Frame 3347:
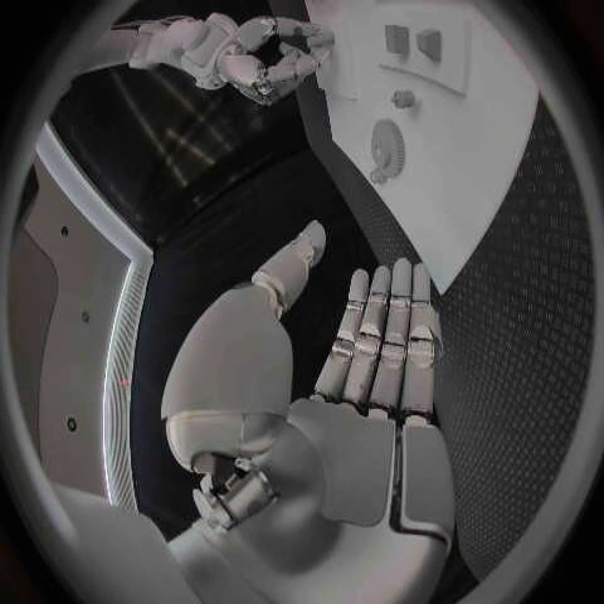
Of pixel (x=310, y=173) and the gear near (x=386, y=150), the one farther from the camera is pixel (x=310, y=173).
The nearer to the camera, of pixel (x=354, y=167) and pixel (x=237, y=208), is pixel (x=354, y=167).
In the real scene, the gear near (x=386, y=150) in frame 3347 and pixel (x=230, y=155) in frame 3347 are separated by 1.66 m, point to point.
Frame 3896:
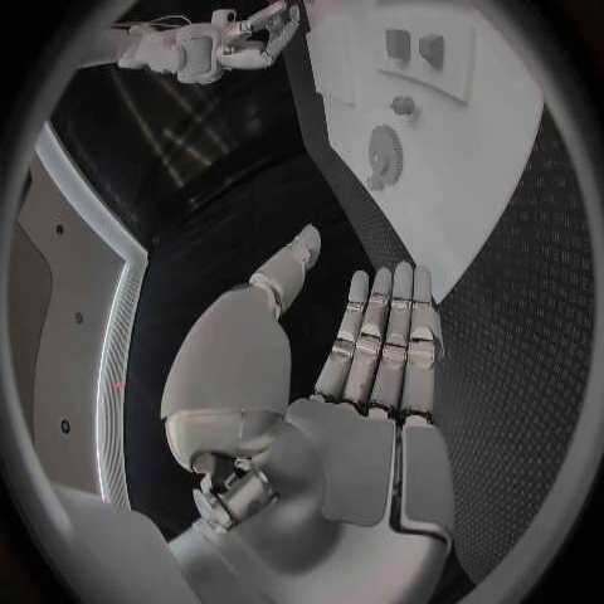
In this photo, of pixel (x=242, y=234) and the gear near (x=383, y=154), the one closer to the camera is the gear near (x=383, y=154).
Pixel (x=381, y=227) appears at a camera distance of 0.27 m.
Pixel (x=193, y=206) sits 1.53 m from the camera.
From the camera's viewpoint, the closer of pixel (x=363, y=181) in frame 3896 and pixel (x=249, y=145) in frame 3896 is pixel (x=363, y=181) in frame 3896.
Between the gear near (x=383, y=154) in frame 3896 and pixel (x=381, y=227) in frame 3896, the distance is 0.12 m.
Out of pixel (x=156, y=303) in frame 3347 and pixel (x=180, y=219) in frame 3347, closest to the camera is pixel (x=156, y=303) in frame 3347.
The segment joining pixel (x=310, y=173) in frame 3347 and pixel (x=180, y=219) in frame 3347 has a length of 1.53 m.
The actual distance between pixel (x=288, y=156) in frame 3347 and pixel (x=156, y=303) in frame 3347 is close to 1.64 m.
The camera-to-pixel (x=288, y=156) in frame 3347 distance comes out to 1.44 m.
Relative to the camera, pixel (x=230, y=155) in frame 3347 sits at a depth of 1.28 m.
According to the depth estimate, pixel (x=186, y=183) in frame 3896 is 1.31 m from the camera.
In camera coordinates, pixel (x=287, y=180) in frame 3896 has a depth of 1.32 m.
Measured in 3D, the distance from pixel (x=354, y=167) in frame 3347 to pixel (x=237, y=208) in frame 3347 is 1.32 m.
